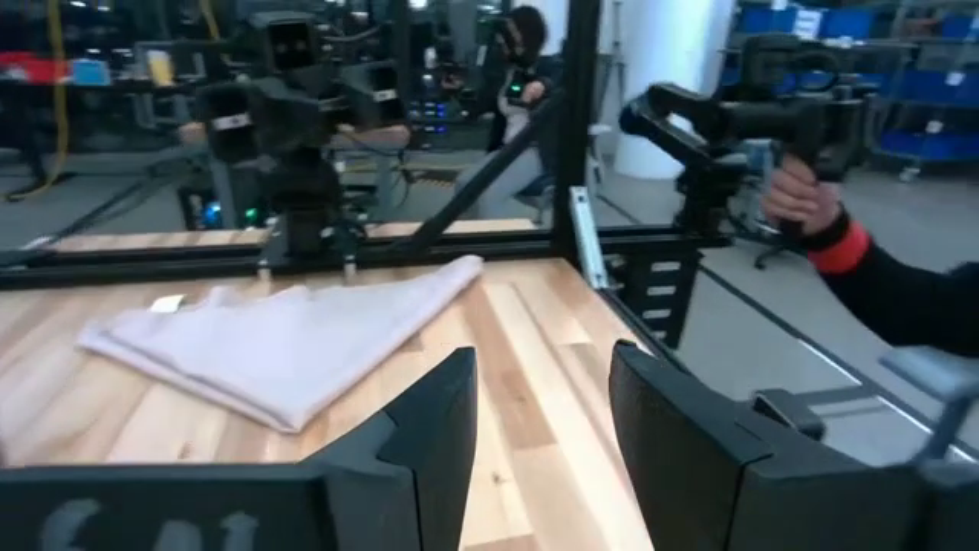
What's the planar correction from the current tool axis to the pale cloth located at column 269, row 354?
Move the gripper 22.8 centimeters left and 17.3 centimeters down.
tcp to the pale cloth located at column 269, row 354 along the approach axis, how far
Around 32.5 centimeters to go.
